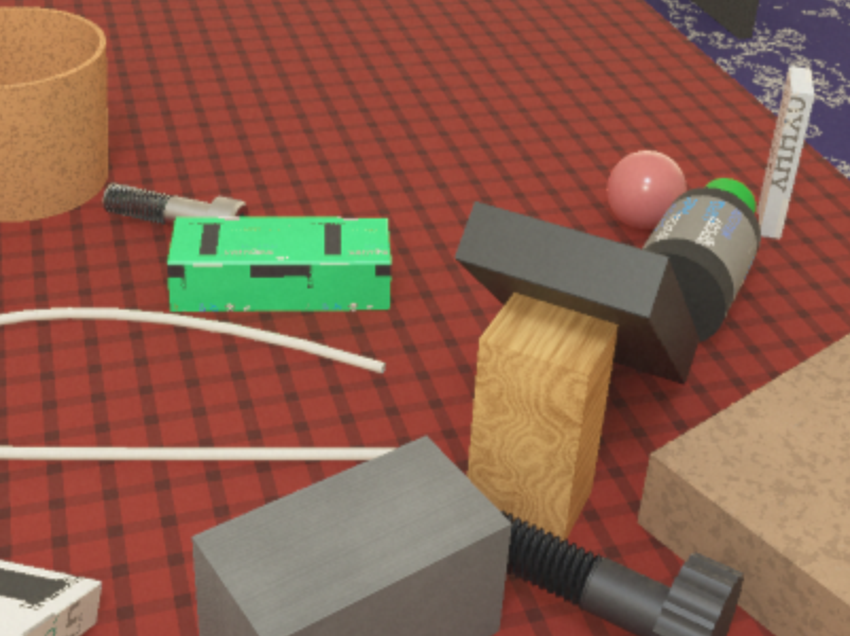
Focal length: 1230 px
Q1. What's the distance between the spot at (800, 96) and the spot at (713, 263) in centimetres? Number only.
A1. 12

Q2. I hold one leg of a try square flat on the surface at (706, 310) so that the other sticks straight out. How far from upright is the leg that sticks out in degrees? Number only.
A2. 90

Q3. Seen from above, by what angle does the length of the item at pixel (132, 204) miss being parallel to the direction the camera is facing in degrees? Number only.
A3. 74

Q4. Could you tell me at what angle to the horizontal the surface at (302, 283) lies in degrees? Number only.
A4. 90

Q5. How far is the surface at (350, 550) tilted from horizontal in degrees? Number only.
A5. 0

